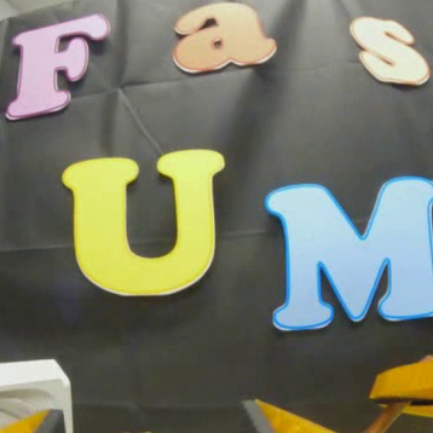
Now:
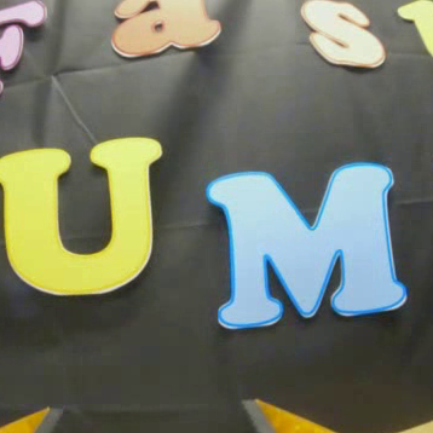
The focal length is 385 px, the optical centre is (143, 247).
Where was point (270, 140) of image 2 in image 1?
[324, 154]
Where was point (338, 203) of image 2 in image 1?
[386, 215]
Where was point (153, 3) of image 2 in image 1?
[210, 20]
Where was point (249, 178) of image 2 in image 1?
[305, 189]
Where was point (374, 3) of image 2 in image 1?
[417, 19]
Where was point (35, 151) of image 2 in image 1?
[104, 160]
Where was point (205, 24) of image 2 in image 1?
[261, 42]
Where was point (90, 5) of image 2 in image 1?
[149, 20]
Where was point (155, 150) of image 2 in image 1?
[218, 162]
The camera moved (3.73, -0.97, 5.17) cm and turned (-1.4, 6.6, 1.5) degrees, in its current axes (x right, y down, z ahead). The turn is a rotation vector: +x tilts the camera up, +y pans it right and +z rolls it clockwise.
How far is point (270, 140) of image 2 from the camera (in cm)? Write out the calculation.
In image 1: (324, 154)
Lens distortion: too large to triangulate
Depth by eye ≈ 68.6 cm
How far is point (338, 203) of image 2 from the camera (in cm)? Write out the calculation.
In image 1: (386, 215)
Lens distortion: too large to triangulate
Depth by eye ≈ 64.8 cm
